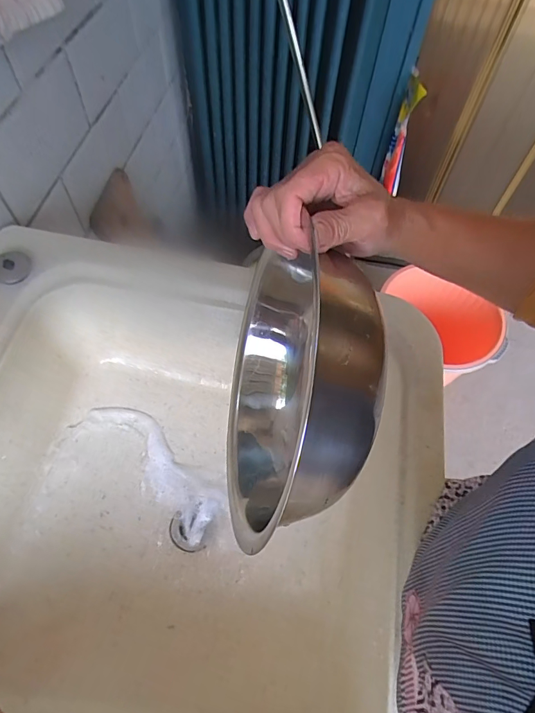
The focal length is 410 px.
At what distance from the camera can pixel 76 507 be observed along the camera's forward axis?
1.836 ft

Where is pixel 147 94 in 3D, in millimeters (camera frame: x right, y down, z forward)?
(-255, -554, 929)

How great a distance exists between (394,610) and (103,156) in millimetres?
843

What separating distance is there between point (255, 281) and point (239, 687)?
0.46 m

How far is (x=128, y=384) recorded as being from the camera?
0.64 meters

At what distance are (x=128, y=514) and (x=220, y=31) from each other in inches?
38.89

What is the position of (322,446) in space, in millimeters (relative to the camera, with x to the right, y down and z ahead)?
(38, 62, 279)

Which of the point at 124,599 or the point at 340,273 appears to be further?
the point at 124,599

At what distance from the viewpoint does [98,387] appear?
0.62 meters

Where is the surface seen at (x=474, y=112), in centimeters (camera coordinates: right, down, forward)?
(68.2, -79.3, 140.3)

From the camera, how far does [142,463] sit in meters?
0.60

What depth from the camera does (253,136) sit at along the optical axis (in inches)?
42.77

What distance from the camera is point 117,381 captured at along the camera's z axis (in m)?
0.63

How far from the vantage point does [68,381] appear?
1.929ft

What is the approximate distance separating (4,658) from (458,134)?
1813 mm

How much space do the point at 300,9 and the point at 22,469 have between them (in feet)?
3.03

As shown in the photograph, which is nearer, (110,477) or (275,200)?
(275,200)

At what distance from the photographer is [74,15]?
2.144ft

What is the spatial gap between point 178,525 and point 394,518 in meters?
0.31

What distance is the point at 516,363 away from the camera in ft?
4.19

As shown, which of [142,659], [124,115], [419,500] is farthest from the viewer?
[124,115]

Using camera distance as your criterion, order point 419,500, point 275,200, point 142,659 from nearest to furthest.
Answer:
1. point 275,200
2. point 419,500
3. point 142,659

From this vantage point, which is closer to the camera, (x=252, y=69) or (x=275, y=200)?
(x=275, y=200)
